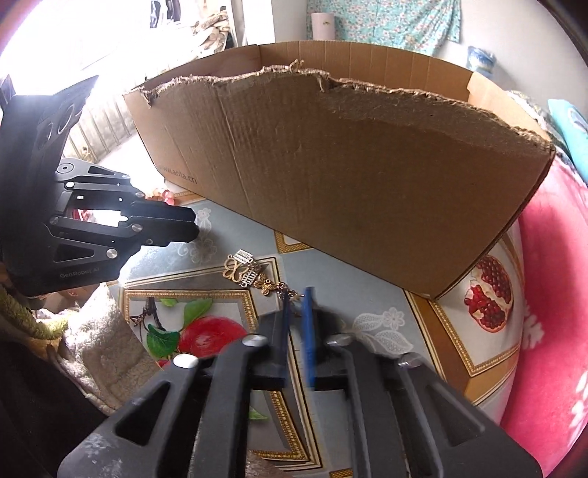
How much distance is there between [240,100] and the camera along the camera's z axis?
0.277ft

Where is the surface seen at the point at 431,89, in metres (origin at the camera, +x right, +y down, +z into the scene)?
(0.151, -0.174, 0.183)

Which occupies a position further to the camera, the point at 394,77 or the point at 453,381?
the point at 394,77

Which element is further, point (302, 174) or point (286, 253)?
point (286, 253)

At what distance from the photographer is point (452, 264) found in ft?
0.298

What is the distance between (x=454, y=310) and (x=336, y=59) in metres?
0.299

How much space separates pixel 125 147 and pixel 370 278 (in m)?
2.370

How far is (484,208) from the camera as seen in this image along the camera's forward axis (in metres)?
0.062

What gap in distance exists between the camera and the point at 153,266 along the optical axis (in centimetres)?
15.1

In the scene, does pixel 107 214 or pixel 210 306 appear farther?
pixel 107 214

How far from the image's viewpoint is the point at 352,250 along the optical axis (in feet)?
0.423

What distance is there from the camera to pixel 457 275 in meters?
0.094

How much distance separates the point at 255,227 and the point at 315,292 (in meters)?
0.068

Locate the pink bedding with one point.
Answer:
(551,294)

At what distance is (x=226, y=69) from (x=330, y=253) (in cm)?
27.6

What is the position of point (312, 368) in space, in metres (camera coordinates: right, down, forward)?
(0.004, 0.046, 0.073)

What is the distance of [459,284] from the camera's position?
0.125 metres

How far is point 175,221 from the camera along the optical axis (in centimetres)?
14.1
